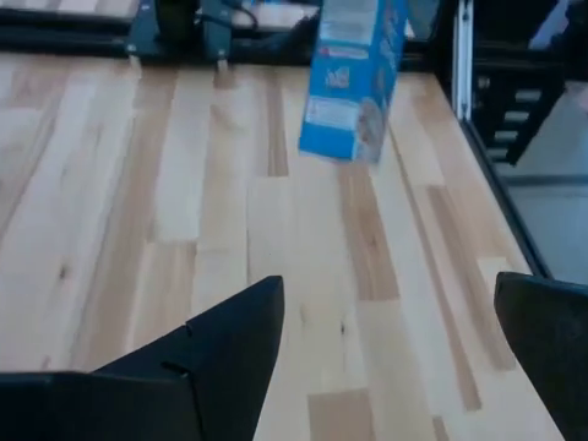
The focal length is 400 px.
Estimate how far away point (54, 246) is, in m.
0.338
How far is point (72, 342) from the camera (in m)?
0.292
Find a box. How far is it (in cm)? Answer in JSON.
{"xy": [358, 49], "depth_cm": 25.6}
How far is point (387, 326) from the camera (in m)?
0.341
